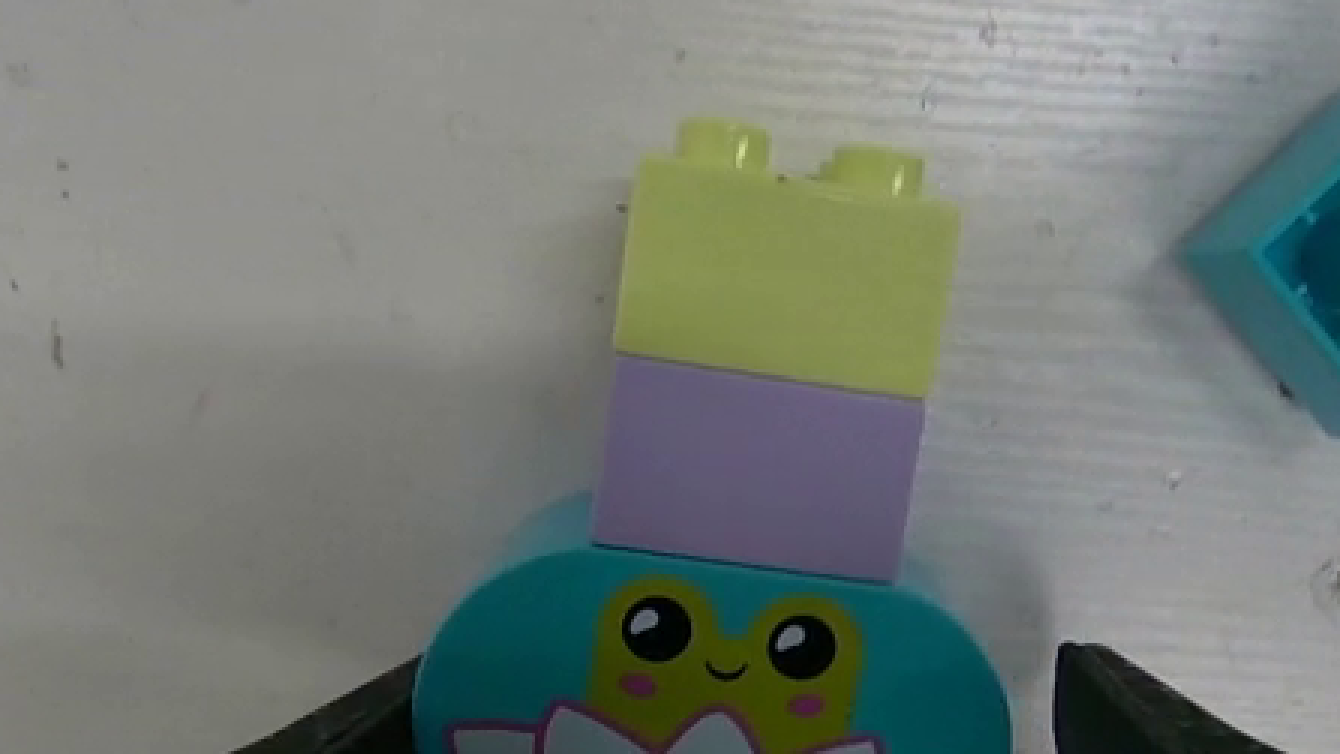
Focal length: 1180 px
1. Camera distance of the purple brick? (in meters) Return JSON.
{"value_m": 0.112}
2. How wide is the purple brick, for grasping purposes? (in meters) Return JSON.
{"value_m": 0.018}
3. Report the longest visible dimension of the purple brick. (in meters) Return JSON.
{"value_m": 0.029}
